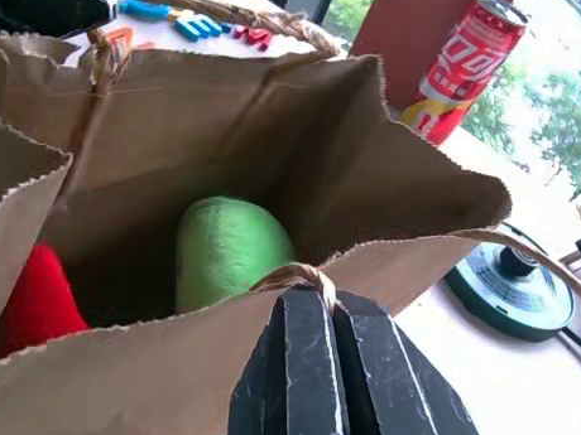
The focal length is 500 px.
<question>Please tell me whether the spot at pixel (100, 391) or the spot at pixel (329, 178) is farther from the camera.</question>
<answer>The spot at pixel (329, 178) is farther.</answer>
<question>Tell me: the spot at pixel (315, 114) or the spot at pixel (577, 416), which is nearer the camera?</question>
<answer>The spot at pixel (315, 114), I think.</answer>
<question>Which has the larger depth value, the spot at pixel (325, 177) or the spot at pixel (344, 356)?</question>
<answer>The spot at pixel (325, 177).</answer>
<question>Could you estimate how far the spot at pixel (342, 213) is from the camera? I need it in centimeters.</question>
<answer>Estimated at 26.5 cm.</answer>
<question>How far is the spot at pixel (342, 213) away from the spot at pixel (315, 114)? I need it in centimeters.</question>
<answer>That's roughly 5.4 cm.</answer>
